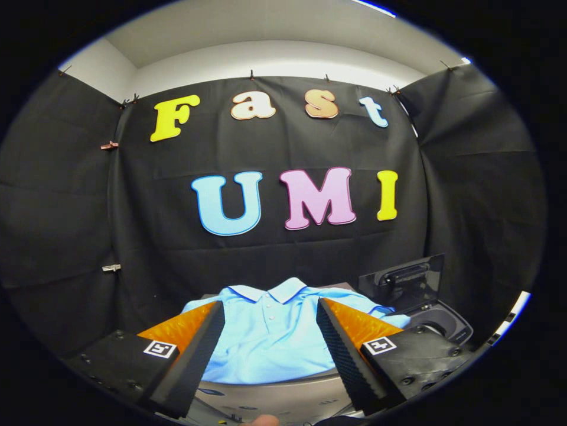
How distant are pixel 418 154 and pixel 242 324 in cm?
135.4

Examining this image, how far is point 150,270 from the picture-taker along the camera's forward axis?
30.13 inches

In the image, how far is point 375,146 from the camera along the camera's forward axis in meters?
0.95

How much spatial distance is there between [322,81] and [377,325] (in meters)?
1.32

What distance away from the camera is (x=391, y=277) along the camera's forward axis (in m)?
0.48

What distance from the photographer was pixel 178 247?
79.7 centimetres

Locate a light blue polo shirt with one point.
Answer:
(266, 331)

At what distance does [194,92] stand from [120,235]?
98.7 cm

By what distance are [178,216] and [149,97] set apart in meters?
0.90

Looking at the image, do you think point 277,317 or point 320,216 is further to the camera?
point 320,216

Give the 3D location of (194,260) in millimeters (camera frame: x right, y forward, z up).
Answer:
(-415, 810, -249)

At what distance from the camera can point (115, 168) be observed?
2.360ft

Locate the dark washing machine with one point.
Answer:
[437,322]

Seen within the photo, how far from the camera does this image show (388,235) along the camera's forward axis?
37.39 inches

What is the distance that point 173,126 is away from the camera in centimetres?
78.3

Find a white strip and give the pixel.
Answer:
(514, 313)

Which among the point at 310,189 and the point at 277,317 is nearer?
the point at 277,317

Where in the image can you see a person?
(258,421)

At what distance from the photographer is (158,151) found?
774 millimetres

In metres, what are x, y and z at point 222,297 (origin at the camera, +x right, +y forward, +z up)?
(-0.124, 0.351, -0.199)
